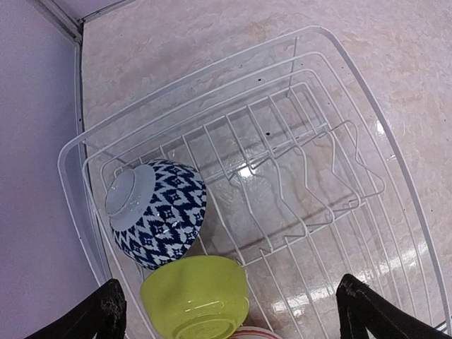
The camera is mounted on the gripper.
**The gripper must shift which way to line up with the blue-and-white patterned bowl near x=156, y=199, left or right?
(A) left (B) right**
A

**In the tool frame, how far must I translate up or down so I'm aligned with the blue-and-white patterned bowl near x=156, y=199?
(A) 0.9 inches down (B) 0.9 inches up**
A

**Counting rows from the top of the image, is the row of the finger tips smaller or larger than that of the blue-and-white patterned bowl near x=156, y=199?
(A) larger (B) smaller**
A

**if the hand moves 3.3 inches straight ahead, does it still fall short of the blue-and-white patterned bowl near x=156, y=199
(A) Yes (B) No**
A

